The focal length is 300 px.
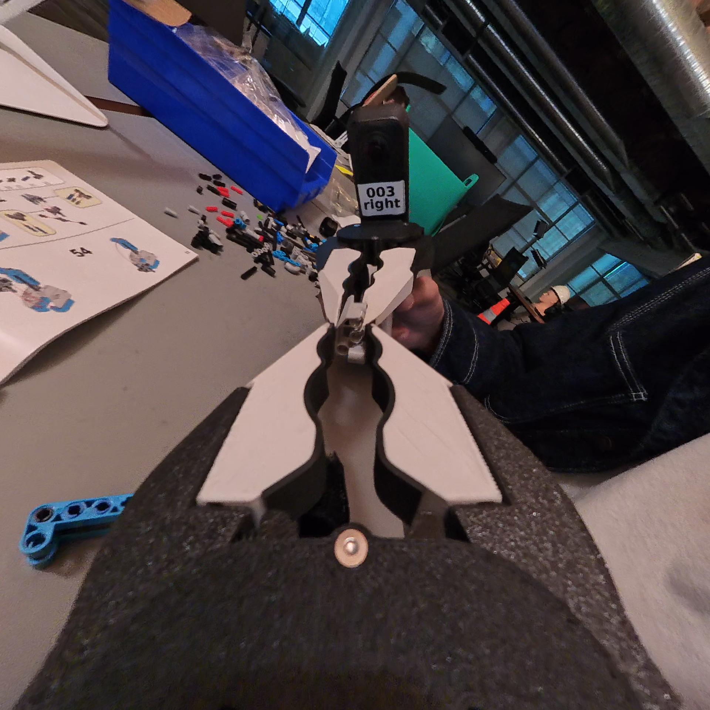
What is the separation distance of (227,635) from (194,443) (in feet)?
0.144

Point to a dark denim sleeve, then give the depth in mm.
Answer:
(538, 368), 383 mm

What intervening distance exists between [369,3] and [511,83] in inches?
105.59

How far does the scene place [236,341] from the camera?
0.814ft

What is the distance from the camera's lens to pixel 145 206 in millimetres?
283

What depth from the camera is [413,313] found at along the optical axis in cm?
27.5

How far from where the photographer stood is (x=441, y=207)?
1303 mm

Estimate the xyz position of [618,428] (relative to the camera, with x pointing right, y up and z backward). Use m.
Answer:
(0.270, -0.075, -0.306)

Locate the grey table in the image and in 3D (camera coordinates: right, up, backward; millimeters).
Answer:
(154,384), at (-124, -18, -183)

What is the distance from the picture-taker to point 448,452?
0.073 m

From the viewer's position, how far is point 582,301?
490.9cm

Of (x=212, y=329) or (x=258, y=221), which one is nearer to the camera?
(x=212, y=329)

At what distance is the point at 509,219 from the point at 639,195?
5245 mm

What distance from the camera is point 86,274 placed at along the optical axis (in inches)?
7.67

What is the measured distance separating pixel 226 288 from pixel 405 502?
0.269 meters

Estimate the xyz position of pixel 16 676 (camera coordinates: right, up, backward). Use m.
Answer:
(-0.110, -0.104, -0.096)

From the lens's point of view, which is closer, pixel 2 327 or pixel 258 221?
pixel 2 327

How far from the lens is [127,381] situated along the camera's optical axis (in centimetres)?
17.5

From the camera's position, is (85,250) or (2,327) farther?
(85,250)
